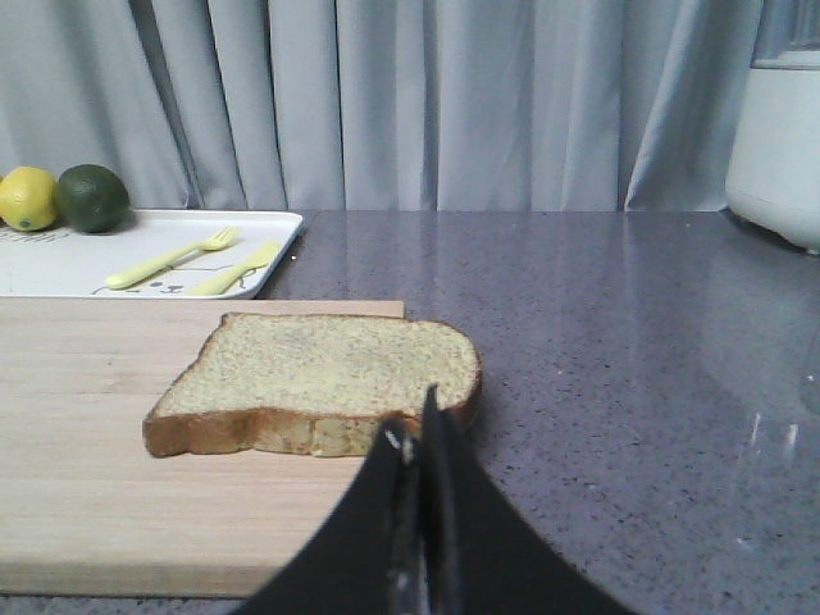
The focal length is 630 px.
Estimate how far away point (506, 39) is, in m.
0.713
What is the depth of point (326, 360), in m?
0.312
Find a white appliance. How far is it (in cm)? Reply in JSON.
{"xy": [775, 128], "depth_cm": 58.4}
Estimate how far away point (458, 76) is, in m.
0.715
